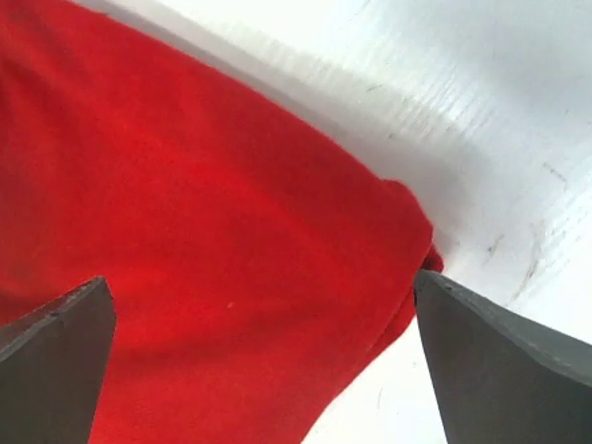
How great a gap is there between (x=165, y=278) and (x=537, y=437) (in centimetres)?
19.0

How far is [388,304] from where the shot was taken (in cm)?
21.7

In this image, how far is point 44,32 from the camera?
0.788 ft

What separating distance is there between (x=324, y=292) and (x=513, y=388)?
0.441 feet

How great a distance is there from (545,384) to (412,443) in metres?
0.173

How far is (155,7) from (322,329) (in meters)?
0.171

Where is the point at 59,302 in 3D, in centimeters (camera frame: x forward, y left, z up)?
(12.0, 5.6, -1.9)

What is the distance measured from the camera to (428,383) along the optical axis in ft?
0.743

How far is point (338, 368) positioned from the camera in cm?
23.0

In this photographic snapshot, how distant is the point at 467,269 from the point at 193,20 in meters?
0.166

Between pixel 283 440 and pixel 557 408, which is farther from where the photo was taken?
pixel 283 440

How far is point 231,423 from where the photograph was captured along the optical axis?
250 millimetres

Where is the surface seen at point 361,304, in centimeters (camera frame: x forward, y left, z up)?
(22.1, -2.7, -3.5)

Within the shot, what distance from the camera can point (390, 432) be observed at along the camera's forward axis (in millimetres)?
241

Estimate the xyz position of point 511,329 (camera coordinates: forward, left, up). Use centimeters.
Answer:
(10.2, -4.1, -2.1)

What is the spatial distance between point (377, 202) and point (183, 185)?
0.088 metres

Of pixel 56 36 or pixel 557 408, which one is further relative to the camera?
pixel 56 36

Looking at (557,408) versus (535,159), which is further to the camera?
(535,159)

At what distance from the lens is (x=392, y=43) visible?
0.219m

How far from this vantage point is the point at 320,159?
0.217m

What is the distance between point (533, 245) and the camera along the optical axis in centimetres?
20.7
